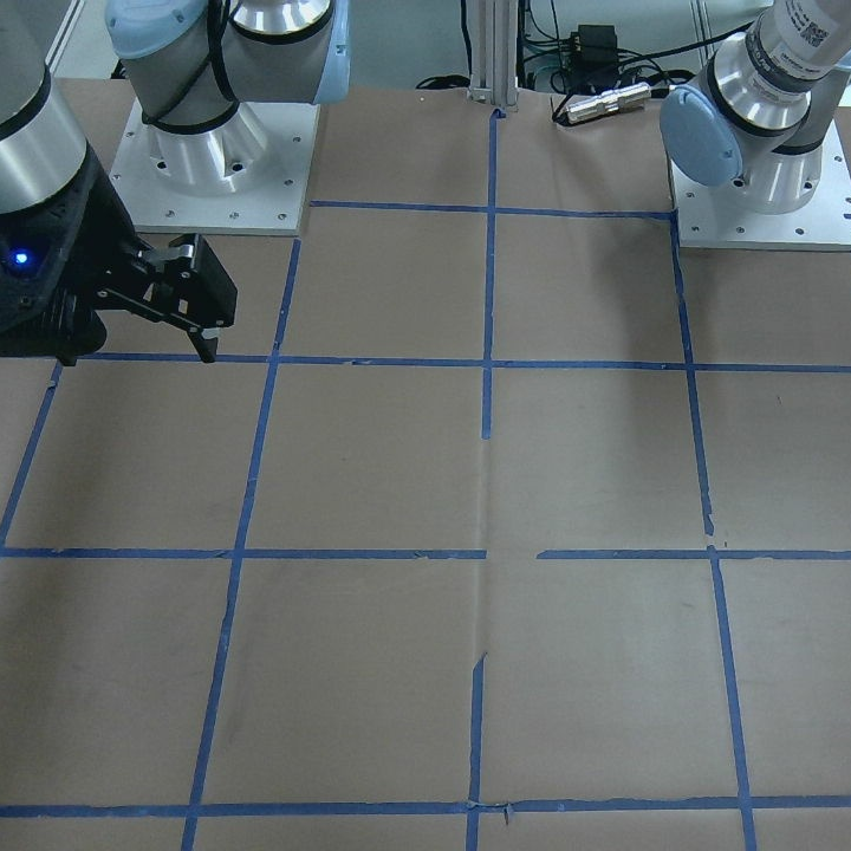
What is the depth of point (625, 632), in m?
0.823
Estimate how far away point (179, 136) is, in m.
0.998
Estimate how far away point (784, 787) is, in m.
0.753
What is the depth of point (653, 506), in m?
0.890
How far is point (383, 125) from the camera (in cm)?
115.8
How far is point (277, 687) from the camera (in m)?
0.777
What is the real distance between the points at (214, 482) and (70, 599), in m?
0.173
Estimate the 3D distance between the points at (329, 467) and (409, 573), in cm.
15.7
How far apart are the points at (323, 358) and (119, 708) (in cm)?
41.7
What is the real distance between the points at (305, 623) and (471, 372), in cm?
33.2
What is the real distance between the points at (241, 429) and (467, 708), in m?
0.397
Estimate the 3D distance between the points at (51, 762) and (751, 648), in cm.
65.4
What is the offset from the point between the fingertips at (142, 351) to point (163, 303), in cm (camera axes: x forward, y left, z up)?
-6.1, -4.3, 2.4
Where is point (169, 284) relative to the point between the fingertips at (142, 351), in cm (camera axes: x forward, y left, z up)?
-7.0, -5.1, 3.3
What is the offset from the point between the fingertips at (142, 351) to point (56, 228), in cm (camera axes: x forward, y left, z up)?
-16.4, -4.0, 4.3
